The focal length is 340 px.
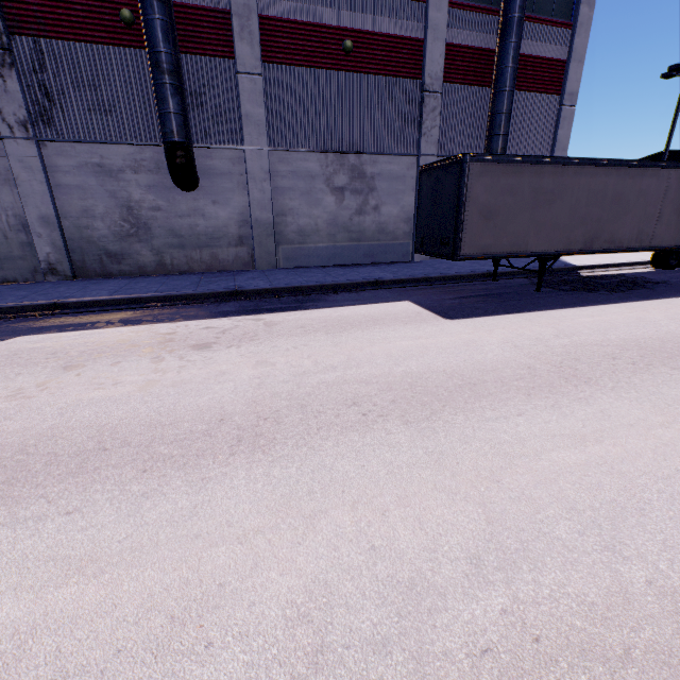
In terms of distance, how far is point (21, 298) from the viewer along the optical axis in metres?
10.4

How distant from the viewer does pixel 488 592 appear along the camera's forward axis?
7.77 ft

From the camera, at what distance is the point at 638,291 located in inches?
447

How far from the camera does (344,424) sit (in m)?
4.31

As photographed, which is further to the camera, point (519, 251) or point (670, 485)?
point (519, 251)

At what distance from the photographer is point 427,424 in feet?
14.1

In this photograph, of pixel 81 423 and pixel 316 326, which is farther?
pixel 316 326

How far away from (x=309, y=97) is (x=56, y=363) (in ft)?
44.9

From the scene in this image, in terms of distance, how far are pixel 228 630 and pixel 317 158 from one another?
16.1 m

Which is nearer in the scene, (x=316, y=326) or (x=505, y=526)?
(x=505, y=526)

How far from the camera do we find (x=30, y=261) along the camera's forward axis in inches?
514

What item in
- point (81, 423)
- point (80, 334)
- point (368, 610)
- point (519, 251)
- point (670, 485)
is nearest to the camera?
point (368, 610)

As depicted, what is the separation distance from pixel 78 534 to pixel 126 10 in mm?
16272

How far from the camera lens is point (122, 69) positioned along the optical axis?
39.7 feet

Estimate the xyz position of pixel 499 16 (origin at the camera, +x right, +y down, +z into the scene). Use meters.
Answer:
(6.65, -13.46, 14.15)

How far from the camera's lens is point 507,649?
2055 millimetres

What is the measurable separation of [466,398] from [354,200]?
44.0 feet

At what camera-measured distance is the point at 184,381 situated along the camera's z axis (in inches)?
216

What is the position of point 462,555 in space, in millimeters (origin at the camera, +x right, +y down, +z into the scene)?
(950, 1665, 2631)

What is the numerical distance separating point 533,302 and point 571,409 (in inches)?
258

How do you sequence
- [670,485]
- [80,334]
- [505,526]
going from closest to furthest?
[505,526] < [670,485] < [80,334]

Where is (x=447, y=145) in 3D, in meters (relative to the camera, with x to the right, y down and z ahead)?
(5.22, -9.44, 16.47)

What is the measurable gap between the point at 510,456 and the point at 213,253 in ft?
47.1
